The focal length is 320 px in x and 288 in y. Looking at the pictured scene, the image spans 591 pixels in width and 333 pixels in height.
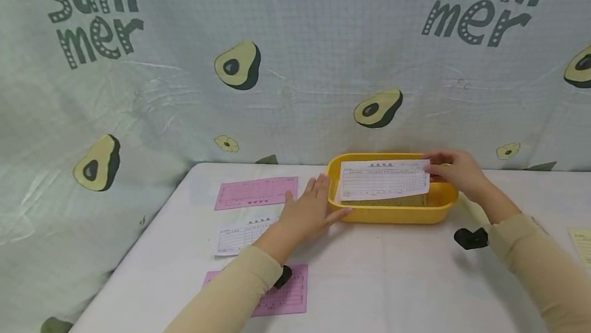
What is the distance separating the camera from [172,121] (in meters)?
0.684

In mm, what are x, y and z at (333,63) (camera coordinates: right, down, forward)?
(66, -196, 536)

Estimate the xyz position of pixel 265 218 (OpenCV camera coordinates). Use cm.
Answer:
(-5.5, 11.0, 63.0)

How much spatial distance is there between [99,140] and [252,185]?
278mm

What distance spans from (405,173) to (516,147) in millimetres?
266

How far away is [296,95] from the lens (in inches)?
23.68

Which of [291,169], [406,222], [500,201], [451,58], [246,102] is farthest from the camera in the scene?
[291,169]

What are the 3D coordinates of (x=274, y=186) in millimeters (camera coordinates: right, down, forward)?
(-42, 48, 689)

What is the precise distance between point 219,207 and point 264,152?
0.539 feet

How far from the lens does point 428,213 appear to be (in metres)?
0.551

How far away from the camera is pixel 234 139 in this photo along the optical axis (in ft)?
2.381

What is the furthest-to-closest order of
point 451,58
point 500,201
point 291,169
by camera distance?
point 291,169
point 451,58
point 500,201

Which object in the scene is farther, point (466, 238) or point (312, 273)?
point (312, 273)

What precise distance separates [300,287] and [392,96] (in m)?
0.398

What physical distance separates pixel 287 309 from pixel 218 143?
42.4cm

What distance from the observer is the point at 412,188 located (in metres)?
0.536

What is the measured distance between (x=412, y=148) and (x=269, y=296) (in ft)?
1.348

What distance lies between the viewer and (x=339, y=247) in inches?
21.65

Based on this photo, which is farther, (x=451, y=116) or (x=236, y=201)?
(x=236, y=201)

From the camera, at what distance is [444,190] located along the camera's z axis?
0.605 metres

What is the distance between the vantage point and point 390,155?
22.83 inches

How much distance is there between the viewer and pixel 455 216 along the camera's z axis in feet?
1.809
